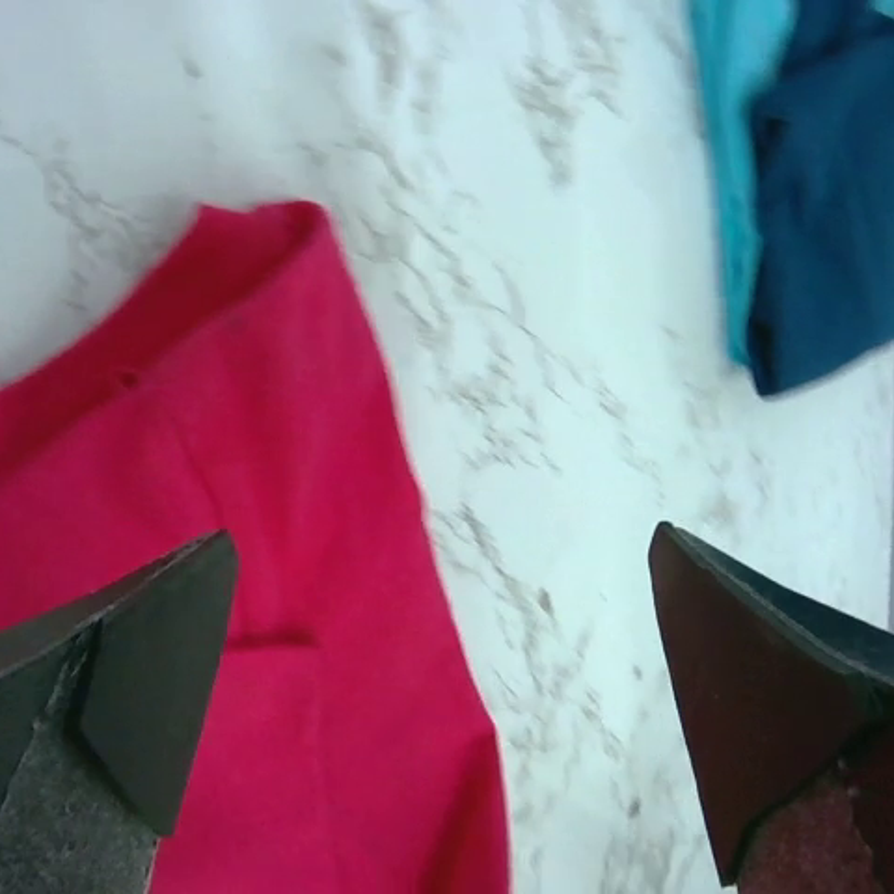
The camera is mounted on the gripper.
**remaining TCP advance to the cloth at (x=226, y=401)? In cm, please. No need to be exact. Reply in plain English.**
For the fingertips to be even with the cloth at (x=226, y=401), the arm must advance 7 cm.

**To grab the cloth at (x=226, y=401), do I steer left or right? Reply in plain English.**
To center on the cloth at (x=226, y=401), the arm must translate left.

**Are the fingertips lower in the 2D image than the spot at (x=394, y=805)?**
No.

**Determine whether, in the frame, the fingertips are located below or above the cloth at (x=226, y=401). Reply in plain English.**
In the frame, the fingertips are below the cloth at (x=226, y=401).

